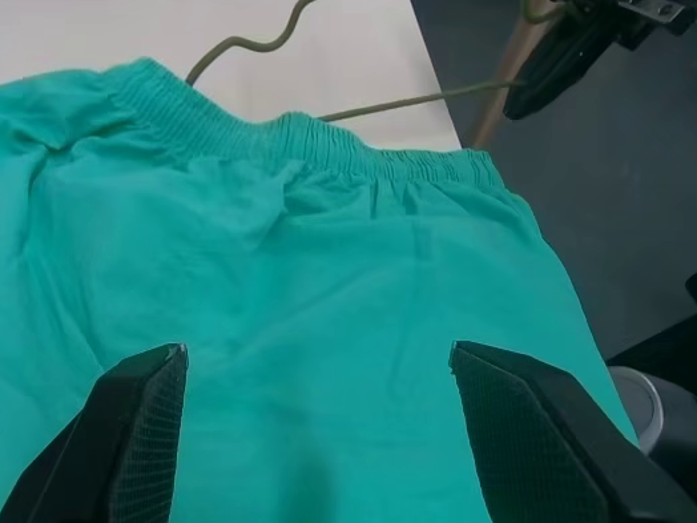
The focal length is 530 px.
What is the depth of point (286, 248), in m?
0.215
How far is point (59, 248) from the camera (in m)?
0.198
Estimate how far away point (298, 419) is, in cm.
17.1
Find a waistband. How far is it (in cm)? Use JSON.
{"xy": [188, 121], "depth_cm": 25.0}
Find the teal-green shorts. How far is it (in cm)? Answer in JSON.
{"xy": [60, 224], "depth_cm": 20.4}
